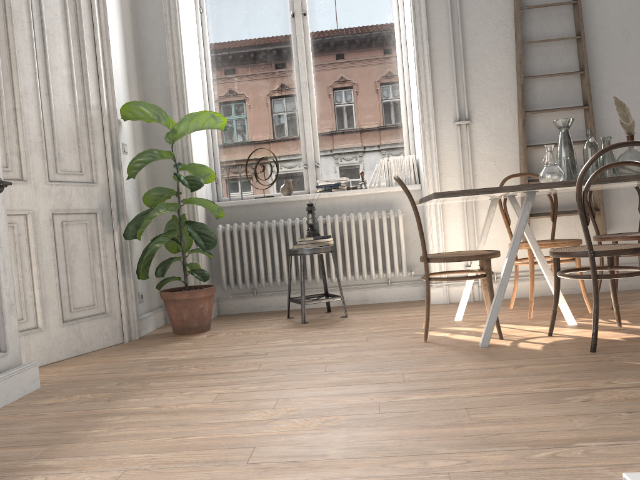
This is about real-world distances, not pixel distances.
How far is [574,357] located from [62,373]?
8.41 feet

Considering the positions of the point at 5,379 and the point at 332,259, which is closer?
the point at 5,379

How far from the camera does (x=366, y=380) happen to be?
2349 mm

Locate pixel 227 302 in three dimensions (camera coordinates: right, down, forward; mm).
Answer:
(-780, 483, 4661)

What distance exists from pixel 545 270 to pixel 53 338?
2862 millimetres

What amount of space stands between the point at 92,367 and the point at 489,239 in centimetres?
289

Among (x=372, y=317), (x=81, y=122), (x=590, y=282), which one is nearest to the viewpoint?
(x=81, y=122)

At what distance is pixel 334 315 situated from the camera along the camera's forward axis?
4.11m

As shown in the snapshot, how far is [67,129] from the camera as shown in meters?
3.47

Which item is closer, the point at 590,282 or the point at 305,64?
the point at 590,282

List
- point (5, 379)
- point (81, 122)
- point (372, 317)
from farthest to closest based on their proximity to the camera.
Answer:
1. point (372, 317)
2. point (81, 122)
3. point (5, 379)

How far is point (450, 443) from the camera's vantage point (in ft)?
5.32

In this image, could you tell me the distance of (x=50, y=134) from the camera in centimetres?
336

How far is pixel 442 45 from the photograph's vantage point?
4197 mm

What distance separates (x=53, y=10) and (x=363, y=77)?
7.93 feet

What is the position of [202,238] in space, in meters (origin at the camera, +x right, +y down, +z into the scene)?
(-0.81, -0.04, 3.84)

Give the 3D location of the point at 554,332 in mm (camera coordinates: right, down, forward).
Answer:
(1248, 466, 2956)

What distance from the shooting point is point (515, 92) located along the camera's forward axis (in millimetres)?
4169

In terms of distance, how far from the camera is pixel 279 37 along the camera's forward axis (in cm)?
480

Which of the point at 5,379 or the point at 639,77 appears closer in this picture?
the point at 5,379

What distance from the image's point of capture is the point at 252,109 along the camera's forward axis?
15.9 ft

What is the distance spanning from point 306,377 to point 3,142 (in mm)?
2155

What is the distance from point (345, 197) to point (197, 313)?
156 cm
